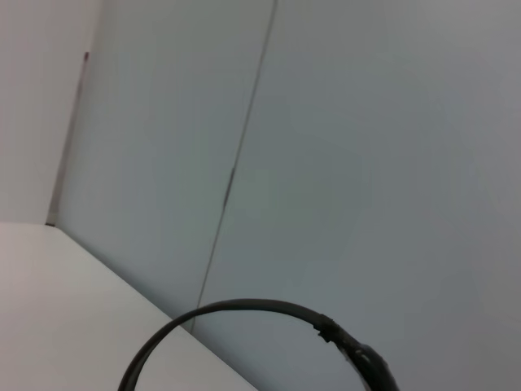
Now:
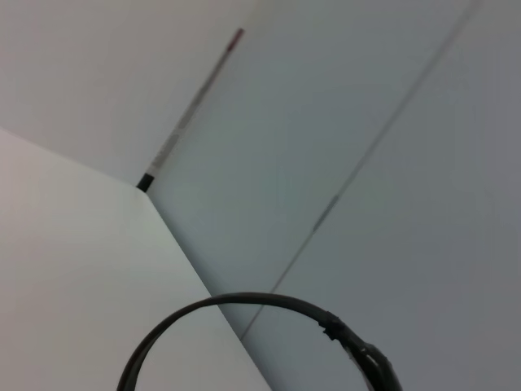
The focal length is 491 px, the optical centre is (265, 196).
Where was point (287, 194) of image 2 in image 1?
[189, 181]
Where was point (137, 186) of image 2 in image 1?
[46, 223]
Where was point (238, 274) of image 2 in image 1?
[168, 273]
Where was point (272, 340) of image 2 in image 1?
[218, 320]
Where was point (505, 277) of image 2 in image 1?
[388, 190]
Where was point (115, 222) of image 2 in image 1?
[30, 266]
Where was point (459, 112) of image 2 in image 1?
[310, 57]
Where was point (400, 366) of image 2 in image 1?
[330, 298]
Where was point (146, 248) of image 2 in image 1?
[70, 280]
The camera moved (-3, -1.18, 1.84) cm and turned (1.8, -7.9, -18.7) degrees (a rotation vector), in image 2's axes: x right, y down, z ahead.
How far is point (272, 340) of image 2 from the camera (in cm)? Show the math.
Same point in image 1: (218, 320)
Lens distortion: small
Corrected for the turn = (218, 320) rotated by (-1.8, 7.9, 18.7) degrees = (245, 324)
Disparity in x = 245 - 272 = -27 px
Pixels from centre = 245 - 265 = -20 px
Depth = (focal length × move right - pixels from centre × move ahead) / disparity = (491 × (-3) - (-20) × 1.84) / (-27) = (-1473 - (-36.8)) / (-27) = -1436.2 / (-27) = 53.2 cm
